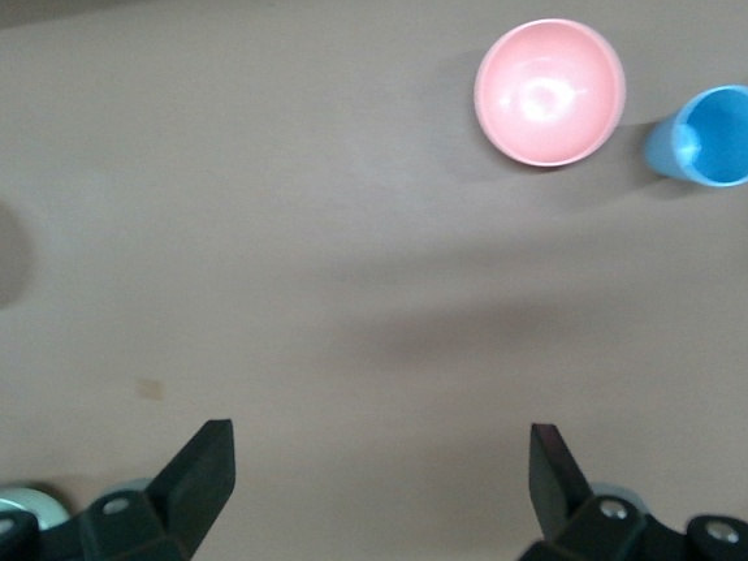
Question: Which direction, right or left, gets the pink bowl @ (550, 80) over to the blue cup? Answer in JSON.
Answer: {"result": "right"}

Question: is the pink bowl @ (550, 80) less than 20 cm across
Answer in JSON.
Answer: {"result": true}

